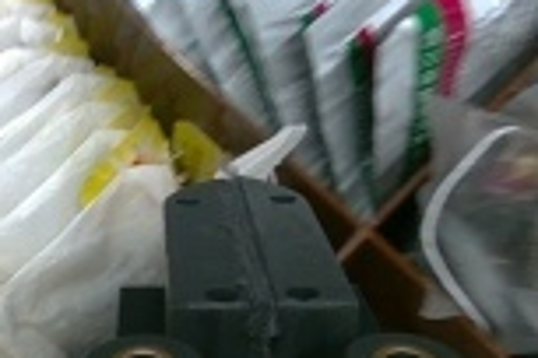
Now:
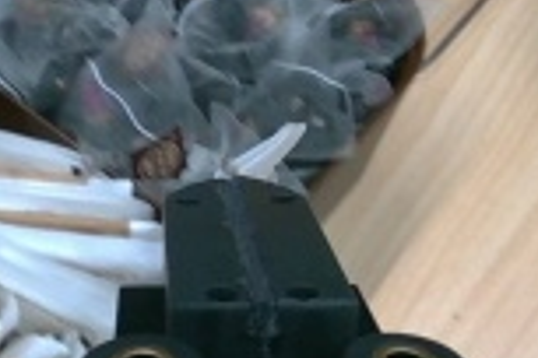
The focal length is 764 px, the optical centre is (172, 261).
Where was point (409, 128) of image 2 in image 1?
out of view
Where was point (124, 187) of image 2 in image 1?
out of view
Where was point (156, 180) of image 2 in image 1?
out of view
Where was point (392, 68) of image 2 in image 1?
out of view
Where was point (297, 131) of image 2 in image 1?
out of view
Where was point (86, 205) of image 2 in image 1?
out of view
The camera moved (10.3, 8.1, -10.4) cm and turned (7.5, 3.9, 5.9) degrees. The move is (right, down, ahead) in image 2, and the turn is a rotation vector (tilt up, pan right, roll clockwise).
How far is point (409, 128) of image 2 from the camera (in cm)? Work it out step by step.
In image 1: out of view, so can't triangulate
Estimated depth ~ 32.2 cm
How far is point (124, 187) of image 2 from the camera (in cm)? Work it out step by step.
In image 1: out of view, so can't triangulate
Estimated depth ~ 23.8 cm
